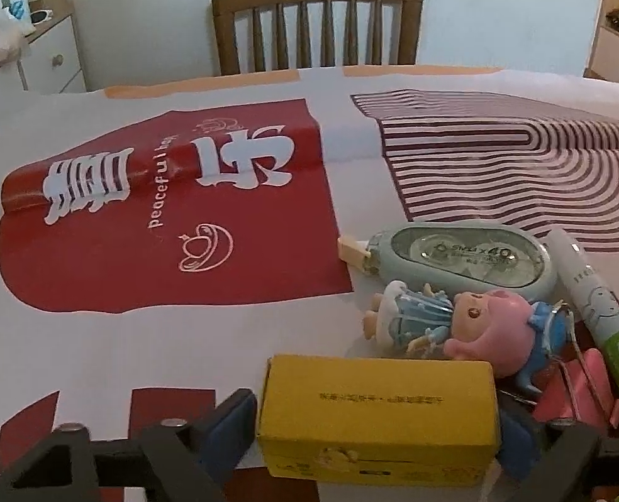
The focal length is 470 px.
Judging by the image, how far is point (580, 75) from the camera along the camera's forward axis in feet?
3.588

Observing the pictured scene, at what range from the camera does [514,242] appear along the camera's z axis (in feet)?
0.667

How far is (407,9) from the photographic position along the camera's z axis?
0.914m

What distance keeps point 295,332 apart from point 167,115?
242 mm

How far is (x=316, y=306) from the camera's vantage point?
19.8 centimetres

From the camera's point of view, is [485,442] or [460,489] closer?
[485,442]

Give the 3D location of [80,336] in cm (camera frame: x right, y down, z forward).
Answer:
(-10.2, 3.5, 18.8)

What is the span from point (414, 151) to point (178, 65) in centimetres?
86.7

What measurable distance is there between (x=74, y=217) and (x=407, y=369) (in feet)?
0.706

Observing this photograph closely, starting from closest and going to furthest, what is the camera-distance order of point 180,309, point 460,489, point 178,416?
1. point 460,489
2. point 178,416
3. point 180,309

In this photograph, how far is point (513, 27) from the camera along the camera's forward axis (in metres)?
0.998

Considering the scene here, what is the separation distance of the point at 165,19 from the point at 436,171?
885 mm

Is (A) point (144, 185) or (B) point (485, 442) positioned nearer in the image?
(B) point (485, 442)

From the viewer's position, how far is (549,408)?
132mm

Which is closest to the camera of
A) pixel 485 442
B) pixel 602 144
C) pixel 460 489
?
pixel 485 442

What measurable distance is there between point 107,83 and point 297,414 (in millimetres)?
1069

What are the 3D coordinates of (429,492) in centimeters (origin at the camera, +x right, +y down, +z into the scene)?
(3.7, 7.8, 13.4)

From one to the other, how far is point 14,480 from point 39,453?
0.011 meters

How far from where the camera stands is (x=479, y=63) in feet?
3.476

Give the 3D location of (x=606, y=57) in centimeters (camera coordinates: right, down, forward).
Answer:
(176.3, -123.8, 229.2)

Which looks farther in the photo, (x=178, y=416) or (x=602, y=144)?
(x=602, y=144)

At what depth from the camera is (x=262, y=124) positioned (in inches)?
12.62

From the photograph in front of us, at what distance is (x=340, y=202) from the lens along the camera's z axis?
9.85 inches
